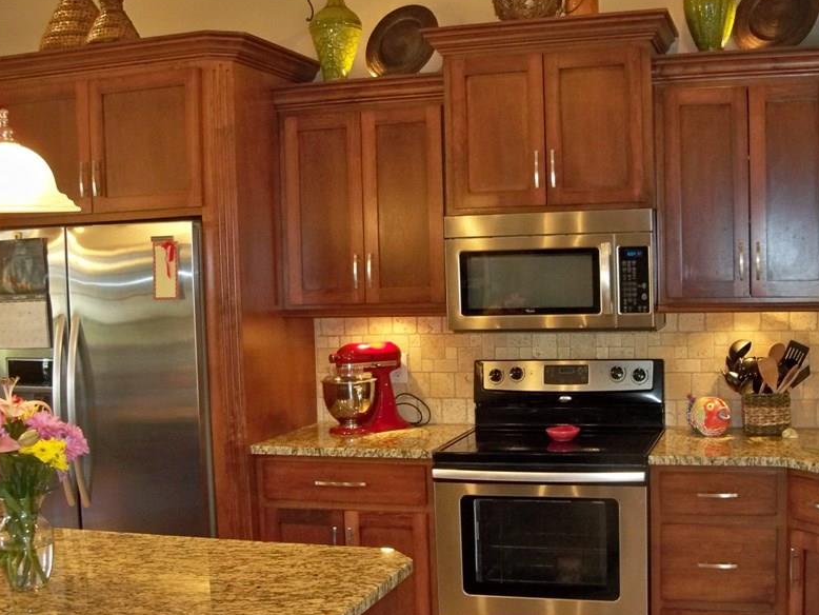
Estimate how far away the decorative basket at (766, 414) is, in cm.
404.5
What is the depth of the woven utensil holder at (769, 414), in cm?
404.5
